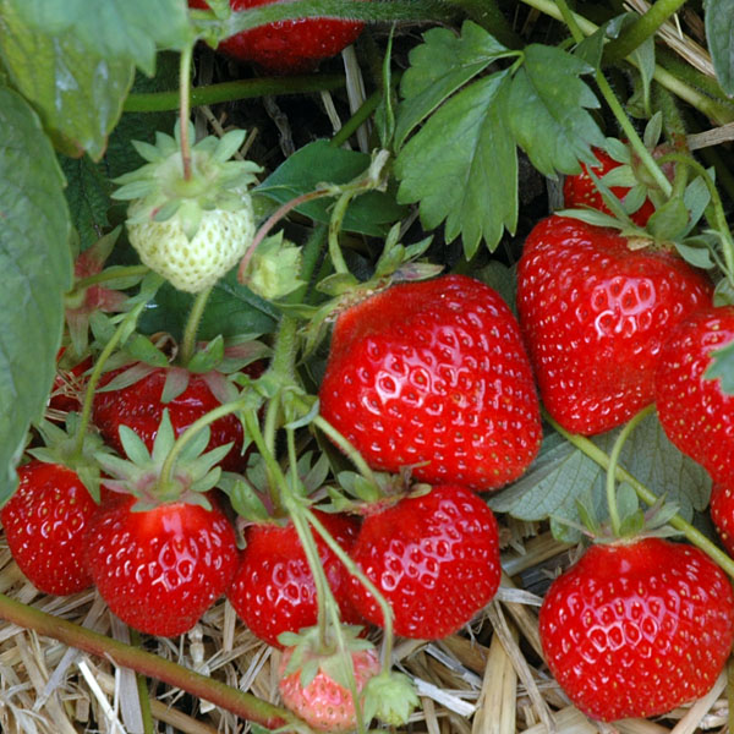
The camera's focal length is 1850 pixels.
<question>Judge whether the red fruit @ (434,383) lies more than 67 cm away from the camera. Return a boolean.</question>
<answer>false</answer>
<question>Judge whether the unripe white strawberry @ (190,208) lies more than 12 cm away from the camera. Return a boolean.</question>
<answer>true</answer>
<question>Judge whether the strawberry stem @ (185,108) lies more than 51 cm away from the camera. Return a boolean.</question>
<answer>false</answer>
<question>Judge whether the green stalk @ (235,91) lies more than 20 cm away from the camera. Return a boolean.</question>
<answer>true</answer>
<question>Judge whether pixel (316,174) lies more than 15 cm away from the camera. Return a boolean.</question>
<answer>true</answer>
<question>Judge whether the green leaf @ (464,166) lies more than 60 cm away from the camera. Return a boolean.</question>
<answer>false</answer>
